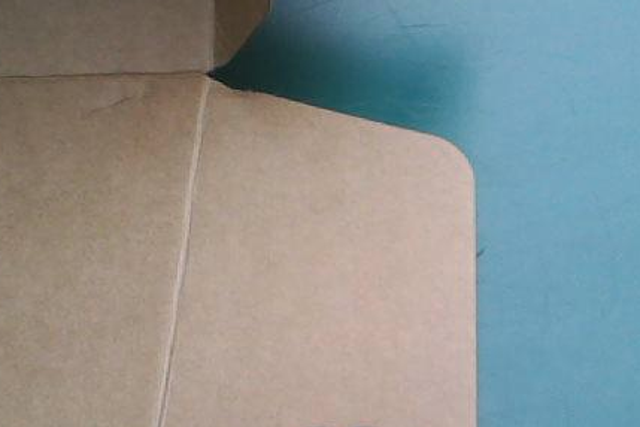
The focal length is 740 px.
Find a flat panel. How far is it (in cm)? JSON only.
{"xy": [351, 291], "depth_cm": 25.0}
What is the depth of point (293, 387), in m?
0.238
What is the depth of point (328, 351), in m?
0.242
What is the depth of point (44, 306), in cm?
25.7
